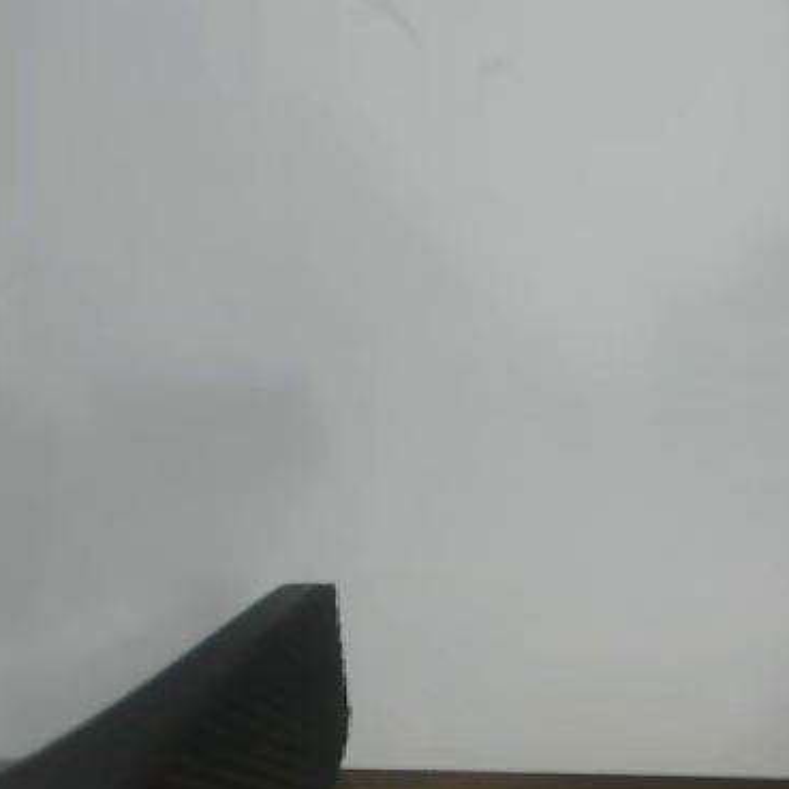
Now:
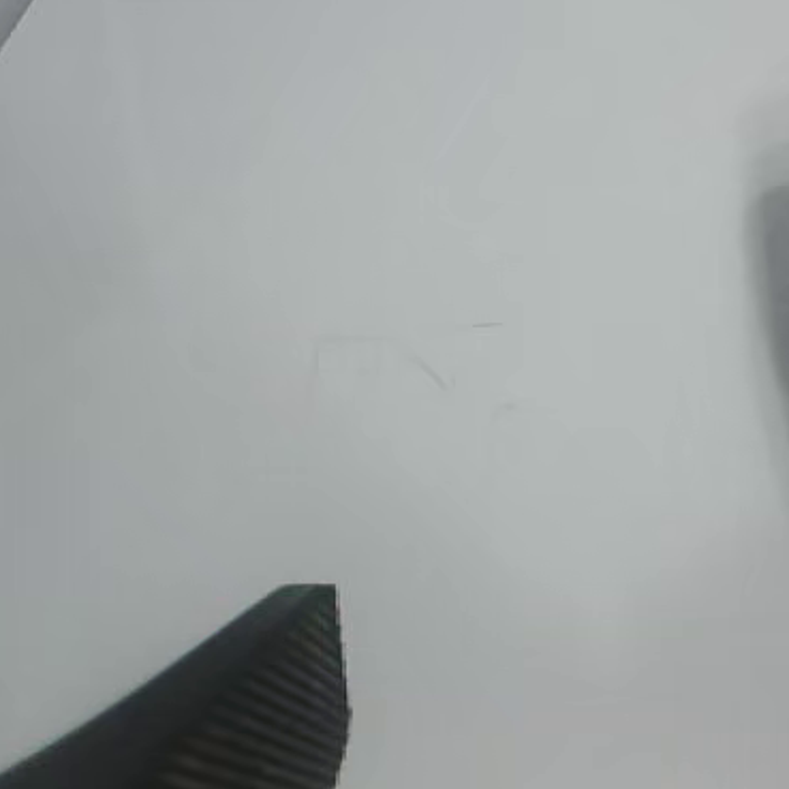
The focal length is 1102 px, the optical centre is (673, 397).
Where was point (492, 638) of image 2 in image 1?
[488, 358]
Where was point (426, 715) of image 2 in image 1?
[417, 447]
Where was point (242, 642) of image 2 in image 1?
on the gripper
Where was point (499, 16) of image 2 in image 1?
out of view
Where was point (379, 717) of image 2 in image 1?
[365, 449]
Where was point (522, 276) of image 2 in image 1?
out of view
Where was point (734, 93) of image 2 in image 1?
out of view
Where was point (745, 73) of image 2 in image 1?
out of view
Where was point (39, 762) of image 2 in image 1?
on the gripper
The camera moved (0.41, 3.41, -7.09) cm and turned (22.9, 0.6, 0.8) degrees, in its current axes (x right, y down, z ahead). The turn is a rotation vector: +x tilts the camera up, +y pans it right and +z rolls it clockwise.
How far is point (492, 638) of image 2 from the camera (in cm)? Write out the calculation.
In image 1: (488, 358)
Lens distortion: small
Corrected for the turn = (488, 358) rotated by (-22.9, -0.6, -0.8) degrees = (465, 821)
Shift in y = 821 − 638 = 183 px
Pixels from centre = 821 − 397 = 424 px
Depth = (focal length × move down − pixels from centre × move ahead) / shift = (1102 × 3.41 − 424 × (-7.09)) / 183 = (3757.82 − (-3006.16)) / 183 = 6763.98 / 183 = 37.0 cm
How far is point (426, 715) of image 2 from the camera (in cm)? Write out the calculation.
In image 1: (417, 447)
Lens distortion: small
Corrected for the turn = (417, 447) rotated by (-22.9, -0.6, -0.8) degrees = (381, 928)
Shift in y = 928 − 715 = 213 px
Pixels from centre = 928 − 397 = 531 px
Depth = (focal length × move down − pixels from centre × move ahead) / shift = (1102 × 3.41 − 531 × (-7.09)) / 213 = (3757.82 − (-3764.79)) / 213 = 7522.61 / 213 = 35.3 cm
